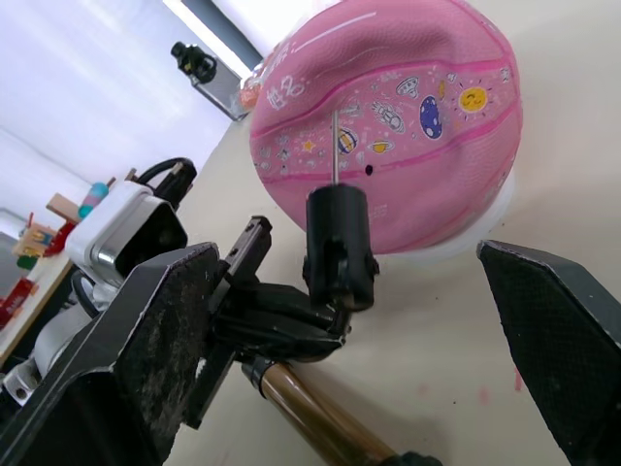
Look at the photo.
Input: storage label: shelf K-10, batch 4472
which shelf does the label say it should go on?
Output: shelf K-10
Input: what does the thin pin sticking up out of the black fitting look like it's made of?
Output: it looks like metal.
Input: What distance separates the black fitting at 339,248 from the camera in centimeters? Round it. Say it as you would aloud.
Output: eleven centimetres
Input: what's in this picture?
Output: a pink ball with space-themed doodles sits on a pale table, with a black fitting holding a thin metal pin in front of it and dark gripper jaws at the edges.
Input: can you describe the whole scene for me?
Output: a wrist or gripper camera looks over a pale tabletop, with dark jaws coming in from the left and right. a black clamp-like piece with a brownish tube and an upright pin is in the middle, in front of a pink patterned ball that looks partly deflated. off to the left there's a silver and white device, and some colourful items sit on another surface in the background.
